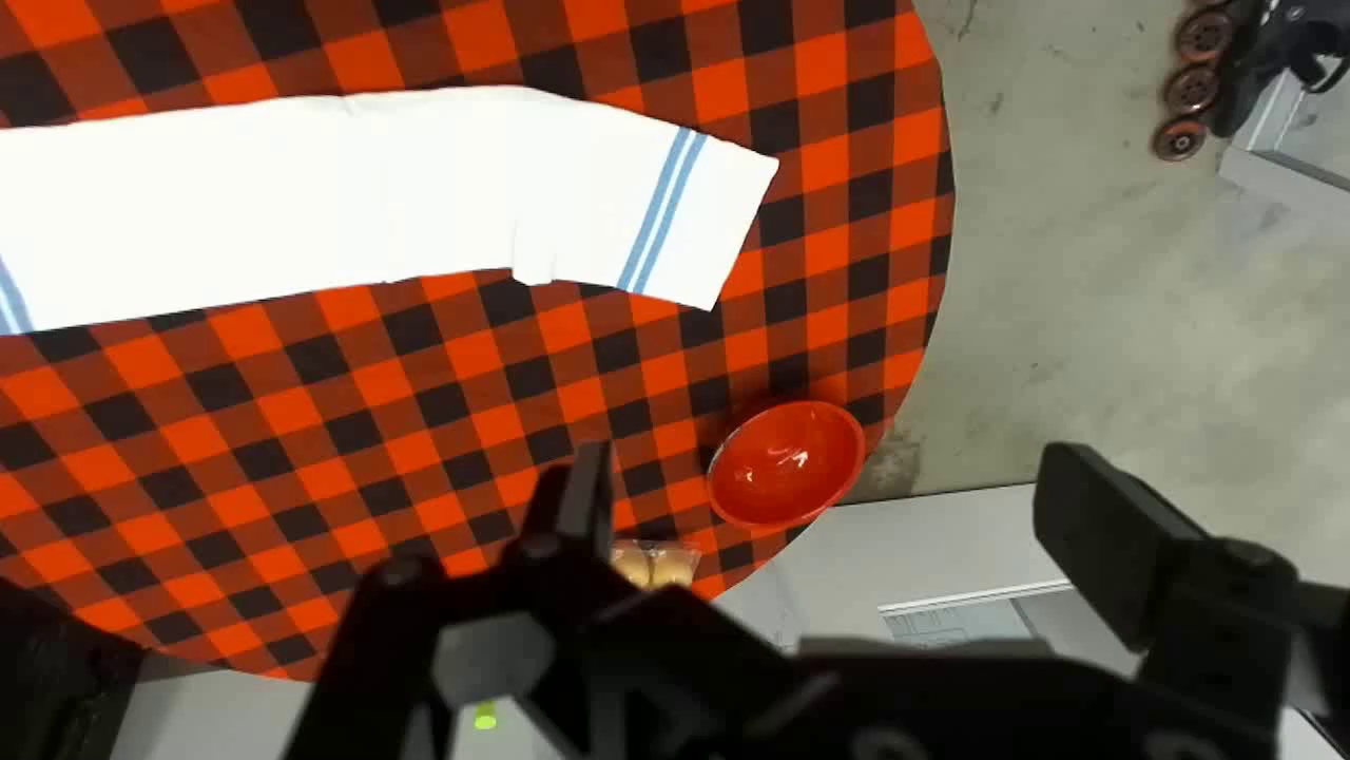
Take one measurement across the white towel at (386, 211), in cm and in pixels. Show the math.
Physical size ≈ 13.7 cm
Edge pixels: (383, 94), (389, 281)
Size in the image = sqrt((389 - 383)^2 + (281 - 94)^2) = 187 px
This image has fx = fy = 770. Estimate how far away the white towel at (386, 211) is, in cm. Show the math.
Depth = focal length * physical size / size in the image = 770 * 13.7 / 187 = 56.4 cm
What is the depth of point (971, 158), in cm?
155.4
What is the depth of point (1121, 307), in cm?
189.6
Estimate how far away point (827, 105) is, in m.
0.61
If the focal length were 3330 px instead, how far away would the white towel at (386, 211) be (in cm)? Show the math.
Depth = focal length * physical size / size in the image = 3330 * 13.7 / 187 = 244.0 cm
